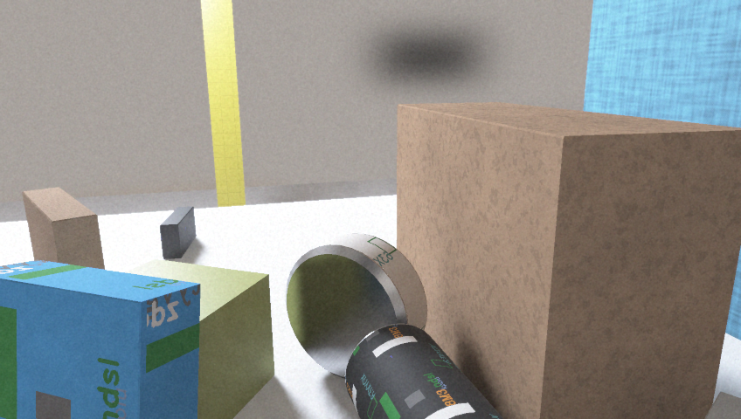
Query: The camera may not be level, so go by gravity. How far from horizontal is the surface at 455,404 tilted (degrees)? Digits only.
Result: 1
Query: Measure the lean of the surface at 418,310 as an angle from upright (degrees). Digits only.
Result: 8
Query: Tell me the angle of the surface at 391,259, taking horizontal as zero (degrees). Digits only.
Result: 36
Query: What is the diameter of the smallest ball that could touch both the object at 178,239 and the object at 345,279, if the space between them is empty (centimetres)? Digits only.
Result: 23.2
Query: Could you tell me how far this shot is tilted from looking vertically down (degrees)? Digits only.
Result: 76
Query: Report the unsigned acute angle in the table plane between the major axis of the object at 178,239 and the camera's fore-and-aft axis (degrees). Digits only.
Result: 7
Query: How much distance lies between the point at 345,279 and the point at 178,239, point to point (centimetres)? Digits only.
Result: 29.2
